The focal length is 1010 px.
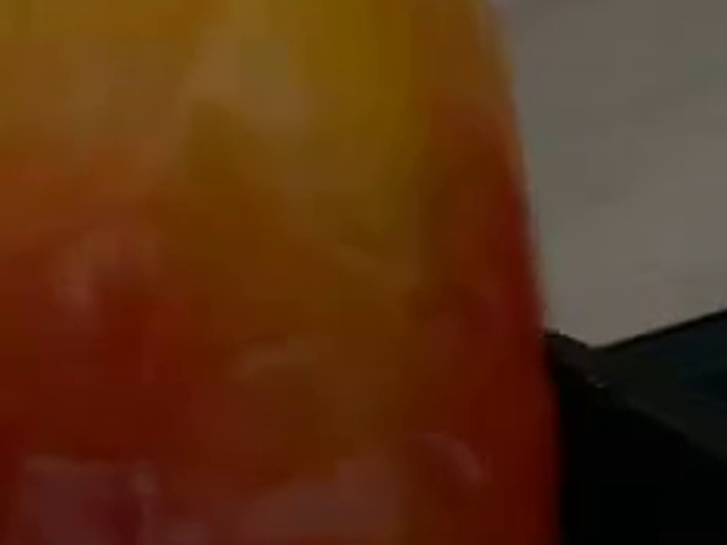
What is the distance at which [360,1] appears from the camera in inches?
3.14

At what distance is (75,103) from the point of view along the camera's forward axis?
0.074m

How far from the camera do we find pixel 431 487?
0.082 m

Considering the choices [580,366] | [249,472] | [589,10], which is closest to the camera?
[249,472]

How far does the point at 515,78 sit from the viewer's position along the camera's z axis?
0.125 metres

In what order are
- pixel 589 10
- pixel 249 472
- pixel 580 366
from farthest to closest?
pixel 589 10
pixel 580 366
pixel 249 472

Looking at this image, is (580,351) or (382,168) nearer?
(382,168)

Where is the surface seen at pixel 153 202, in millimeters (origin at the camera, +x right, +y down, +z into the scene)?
(-16, -5, 74)

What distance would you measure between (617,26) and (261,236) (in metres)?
0.067

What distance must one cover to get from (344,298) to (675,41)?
0.230 ft

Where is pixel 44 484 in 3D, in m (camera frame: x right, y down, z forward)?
(-0.025, 0.017, 0.076)

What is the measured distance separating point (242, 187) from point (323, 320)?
0.039 feet

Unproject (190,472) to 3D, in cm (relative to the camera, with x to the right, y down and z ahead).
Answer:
(-1.3, 1.5, 7.6)

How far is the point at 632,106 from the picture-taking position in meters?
0.133

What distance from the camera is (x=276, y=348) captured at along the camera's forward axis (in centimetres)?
7.6

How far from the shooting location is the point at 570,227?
142 mm

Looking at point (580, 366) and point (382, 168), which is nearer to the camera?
point (382, 168)

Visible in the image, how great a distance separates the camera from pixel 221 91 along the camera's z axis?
2.90 inches

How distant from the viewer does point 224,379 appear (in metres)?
0.076

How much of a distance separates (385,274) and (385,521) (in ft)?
0.062
